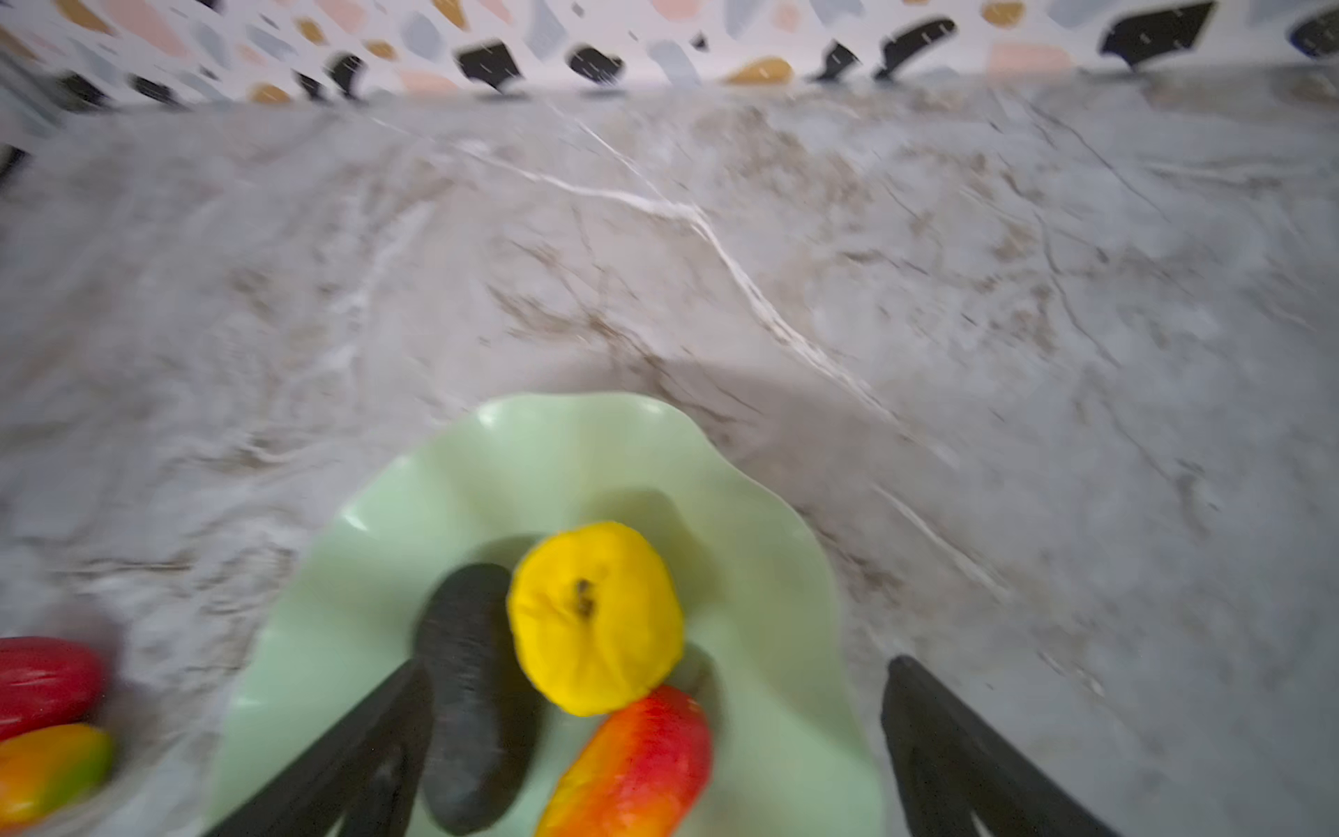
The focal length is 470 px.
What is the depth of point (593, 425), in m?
0.20
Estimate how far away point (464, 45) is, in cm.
40.7
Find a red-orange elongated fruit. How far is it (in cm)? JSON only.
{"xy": [639, 774], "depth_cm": 16.5}
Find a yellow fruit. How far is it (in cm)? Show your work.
Pixel: (593, 602)
Edge pixels: (516, 645), (674, 593)
Apparent size = sqrt((674 - 516)**2 + (645 - 593)**2) = 166 px
True size ~ 5.8 cm
Depth = focal length * true size / apparent size = 470 * 5.8 / 166 = 16.4 cm
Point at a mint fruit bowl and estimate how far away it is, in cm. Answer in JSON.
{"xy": [546, 463], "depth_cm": 21.2}
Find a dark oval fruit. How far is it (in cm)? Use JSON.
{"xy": [485, 699], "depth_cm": 17.5}
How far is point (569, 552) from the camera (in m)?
0.17
